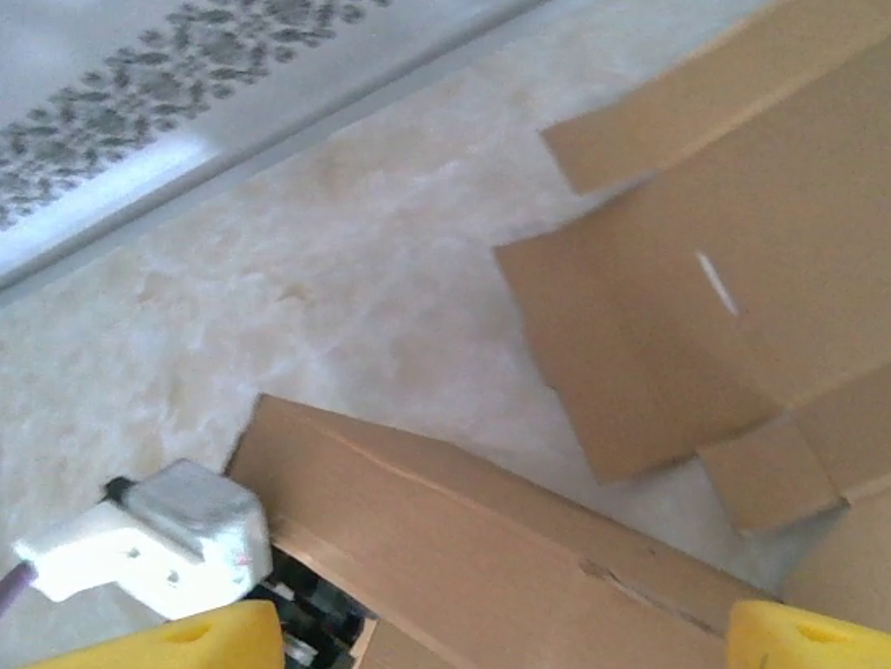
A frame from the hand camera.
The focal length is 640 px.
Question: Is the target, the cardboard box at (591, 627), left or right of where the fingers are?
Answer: right

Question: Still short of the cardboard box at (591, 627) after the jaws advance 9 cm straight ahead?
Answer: no

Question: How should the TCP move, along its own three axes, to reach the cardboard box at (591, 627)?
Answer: right 2.6 cm; down 7.1 cm; forward 6.9 cm

